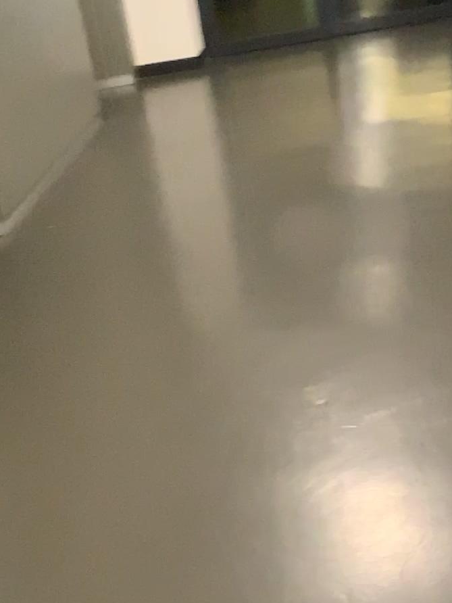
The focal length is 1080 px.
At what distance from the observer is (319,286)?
3.66 m

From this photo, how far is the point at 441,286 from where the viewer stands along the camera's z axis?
3.49 m

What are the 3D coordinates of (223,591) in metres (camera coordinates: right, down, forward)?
(0.00, 0.60, 2.27)

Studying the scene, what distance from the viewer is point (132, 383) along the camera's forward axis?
324 cm

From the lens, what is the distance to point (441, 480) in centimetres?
251

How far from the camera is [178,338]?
3488mm

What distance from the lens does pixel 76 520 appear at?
2.61 meters

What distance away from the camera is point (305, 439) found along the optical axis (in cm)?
277

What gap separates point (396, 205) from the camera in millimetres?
4270

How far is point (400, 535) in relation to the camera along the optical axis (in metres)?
2.34
